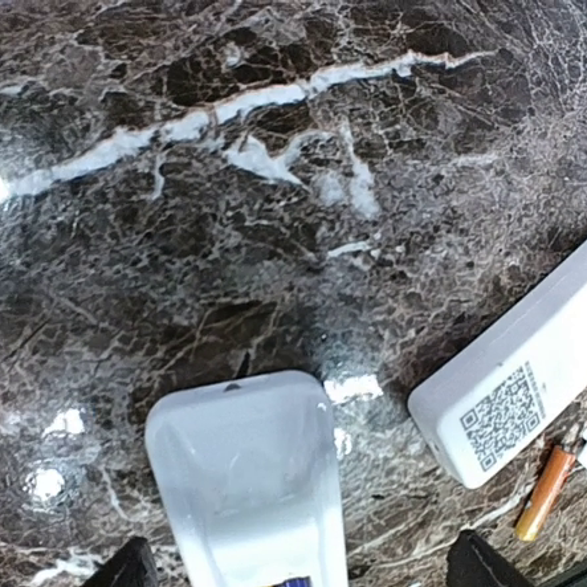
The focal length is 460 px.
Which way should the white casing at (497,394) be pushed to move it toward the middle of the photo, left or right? left
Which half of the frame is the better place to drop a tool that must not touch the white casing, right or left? left
